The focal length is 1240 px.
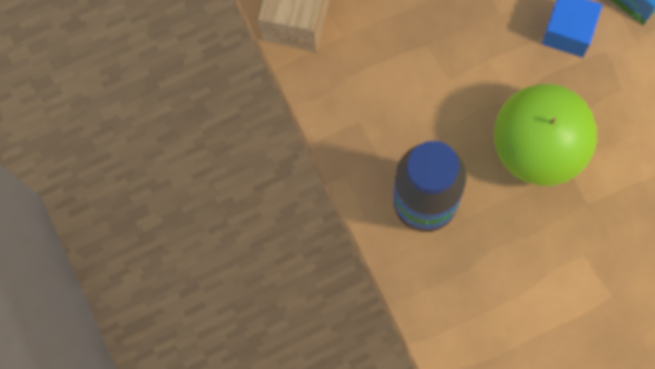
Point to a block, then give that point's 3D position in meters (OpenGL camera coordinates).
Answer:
(297, 0), at (-0.020, 0.121, -0.817)

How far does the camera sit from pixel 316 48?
2.795 feet

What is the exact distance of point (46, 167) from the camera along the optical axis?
1.69 m

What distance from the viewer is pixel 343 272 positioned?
1.64 m

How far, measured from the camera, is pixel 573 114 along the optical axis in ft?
2.56

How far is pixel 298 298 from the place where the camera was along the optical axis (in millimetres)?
1638

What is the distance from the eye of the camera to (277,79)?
2.806ft

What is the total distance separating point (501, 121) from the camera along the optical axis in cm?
79.8

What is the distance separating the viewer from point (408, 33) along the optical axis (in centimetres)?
85.9
